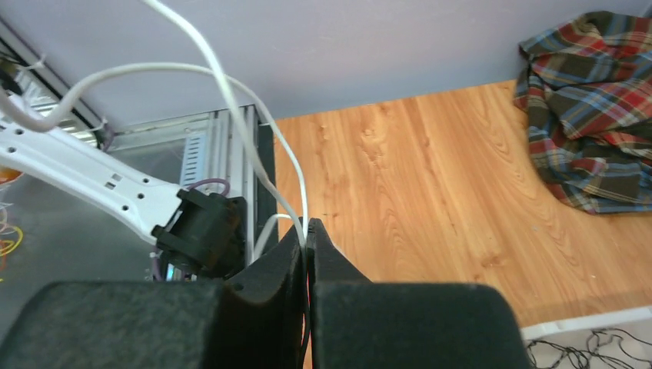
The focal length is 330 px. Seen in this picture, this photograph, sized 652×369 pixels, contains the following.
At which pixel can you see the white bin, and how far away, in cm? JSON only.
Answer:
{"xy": [577, 321], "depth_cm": 31.8}

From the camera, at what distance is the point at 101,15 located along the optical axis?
47.8 cm

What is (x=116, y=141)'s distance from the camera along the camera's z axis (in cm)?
64.0

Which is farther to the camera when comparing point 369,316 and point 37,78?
point 37,78

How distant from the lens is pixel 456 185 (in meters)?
0.501

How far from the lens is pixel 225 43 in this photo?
1.756 feet

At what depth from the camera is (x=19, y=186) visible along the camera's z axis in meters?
0.611

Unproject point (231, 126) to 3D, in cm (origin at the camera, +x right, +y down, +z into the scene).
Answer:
(-17.4, -10.6, 62.5)

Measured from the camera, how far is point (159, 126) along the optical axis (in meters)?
0.647

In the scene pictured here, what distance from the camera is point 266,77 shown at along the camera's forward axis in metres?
0.598

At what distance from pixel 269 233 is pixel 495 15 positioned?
0.511 metres

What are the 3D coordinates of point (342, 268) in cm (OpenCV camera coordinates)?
(0.5, 2.3, 8.7)

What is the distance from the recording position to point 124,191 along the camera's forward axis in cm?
33.5

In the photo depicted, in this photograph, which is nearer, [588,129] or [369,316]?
[369,316]

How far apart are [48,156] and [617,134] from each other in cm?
69.7

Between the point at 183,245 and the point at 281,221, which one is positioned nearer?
the point at 183,245

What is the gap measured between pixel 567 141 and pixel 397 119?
25.7 centimetres

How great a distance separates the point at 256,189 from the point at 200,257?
213 millimetres
